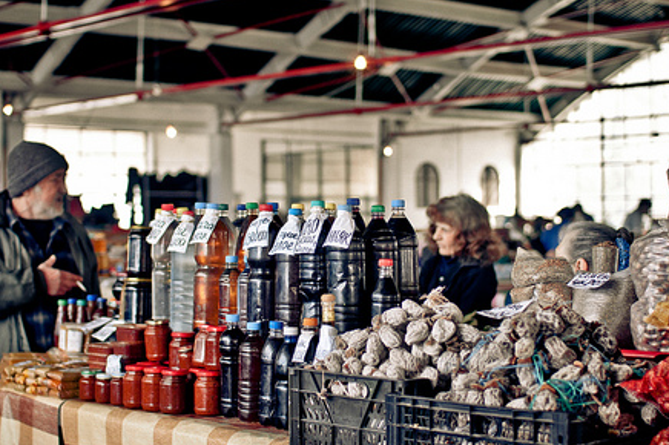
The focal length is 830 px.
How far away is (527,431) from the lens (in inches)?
68.7

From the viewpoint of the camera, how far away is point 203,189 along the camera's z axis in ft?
44.9

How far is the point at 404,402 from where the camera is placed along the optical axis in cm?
193

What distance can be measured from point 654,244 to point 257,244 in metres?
1.23

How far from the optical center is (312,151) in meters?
18.0

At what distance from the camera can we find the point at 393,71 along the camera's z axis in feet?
52.7

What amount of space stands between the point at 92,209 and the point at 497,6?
8066mm

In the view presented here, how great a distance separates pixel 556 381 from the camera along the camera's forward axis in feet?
6.00

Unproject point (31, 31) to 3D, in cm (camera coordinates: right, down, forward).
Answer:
(-242, -152, 678)

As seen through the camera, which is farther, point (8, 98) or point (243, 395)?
point (8, 98)

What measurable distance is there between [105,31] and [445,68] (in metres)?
6.74

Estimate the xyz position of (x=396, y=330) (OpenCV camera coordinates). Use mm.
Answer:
(167, 290, 2223)

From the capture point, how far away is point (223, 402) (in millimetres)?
2703

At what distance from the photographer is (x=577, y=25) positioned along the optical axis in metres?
16.6

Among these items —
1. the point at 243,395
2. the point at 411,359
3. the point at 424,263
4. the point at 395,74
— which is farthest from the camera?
the point at 395,74

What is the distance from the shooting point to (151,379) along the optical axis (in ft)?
9.42

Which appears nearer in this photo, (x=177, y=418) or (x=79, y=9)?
(x=177, y=418)

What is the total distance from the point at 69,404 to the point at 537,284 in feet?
5.77

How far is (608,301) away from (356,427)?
1.03 m

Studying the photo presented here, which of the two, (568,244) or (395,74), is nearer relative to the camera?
(568,244)

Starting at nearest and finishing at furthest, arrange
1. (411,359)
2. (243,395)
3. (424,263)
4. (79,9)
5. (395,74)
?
(411,359)
(243,395)
(424,263)
(79,9)
(395,74)

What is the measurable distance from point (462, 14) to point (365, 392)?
13018 millimetres

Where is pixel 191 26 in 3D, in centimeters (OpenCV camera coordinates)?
(-216, -295, 1272)
